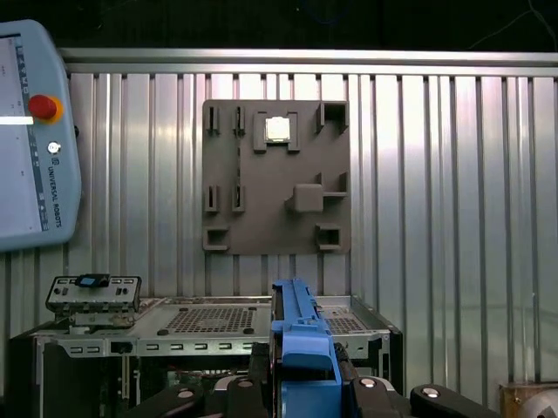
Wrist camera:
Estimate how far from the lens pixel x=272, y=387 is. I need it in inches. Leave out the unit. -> 4.9
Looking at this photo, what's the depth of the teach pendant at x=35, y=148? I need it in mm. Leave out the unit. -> 444
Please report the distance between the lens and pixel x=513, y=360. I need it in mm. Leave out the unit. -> 496
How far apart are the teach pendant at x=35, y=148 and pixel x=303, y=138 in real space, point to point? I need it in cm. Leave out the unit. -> 35.5
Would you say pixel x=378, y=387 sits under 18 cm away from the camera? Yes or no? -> Yes.
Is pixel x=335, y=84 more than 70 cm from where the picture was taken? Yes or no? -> No.
